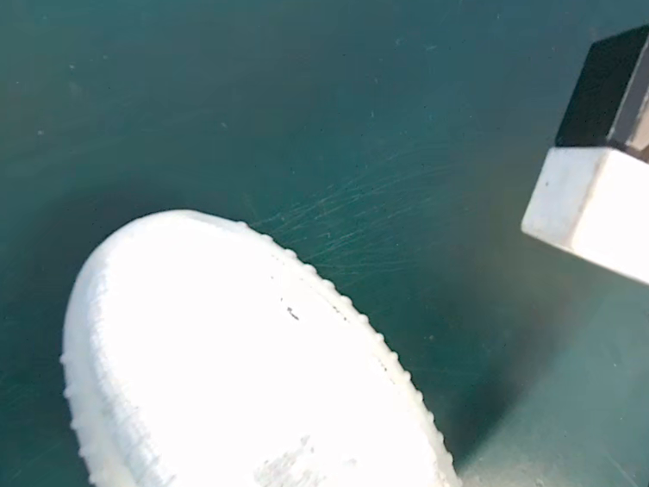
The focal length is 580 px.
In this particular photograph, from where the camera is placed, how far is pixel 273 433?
0.166 meters

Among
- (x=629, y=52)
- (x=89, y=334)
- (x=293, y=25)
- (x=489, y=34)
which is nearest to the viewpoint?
(x=629, y=52)

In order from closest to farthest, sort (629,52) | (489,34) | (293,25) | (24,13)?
(629,52) < (24,13) < (293,25) < (489,34)

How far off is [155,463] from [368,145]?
136mm

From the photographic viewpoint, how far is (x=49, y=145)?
20.5 centimetres

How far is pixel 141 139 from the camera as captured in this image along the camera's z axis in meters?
0.213

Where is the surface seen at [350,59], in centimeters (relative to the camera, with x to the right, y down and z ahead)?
(1.2, -7.1, 24.6)

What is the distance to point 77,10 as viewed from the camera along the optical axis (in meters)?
0.218

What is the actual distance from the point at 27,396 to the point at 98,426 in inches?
1.39

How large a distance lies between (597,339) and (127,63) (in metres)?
0.220

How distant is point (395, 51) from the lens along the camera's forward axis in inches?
10.01

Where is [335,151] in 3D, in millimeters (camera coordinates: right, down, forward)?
(6, -34, 234)

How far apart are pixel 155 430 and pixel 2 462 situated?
0.175 ft

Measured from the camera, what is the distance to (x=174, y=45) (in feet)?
0.738

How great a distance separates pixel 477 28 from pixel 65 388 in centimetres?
21.9

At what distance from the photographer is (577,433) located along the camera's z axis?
23.8cm

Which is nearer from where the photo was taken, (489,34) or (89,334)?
(89,334)

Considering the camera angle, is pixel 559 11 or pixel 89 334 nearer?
pixel 89 334

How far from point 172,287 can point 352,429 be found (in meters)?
0.064

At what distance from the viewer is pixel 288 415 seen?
16.9 centimetres

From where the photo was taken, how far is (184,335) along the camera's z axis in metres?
0.164

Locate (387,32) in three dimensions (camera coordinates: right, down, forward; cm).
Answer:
(2.9, -8.6, 25.5)

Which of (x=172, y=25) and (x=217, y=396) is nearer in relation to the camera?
(x=217, y=396)
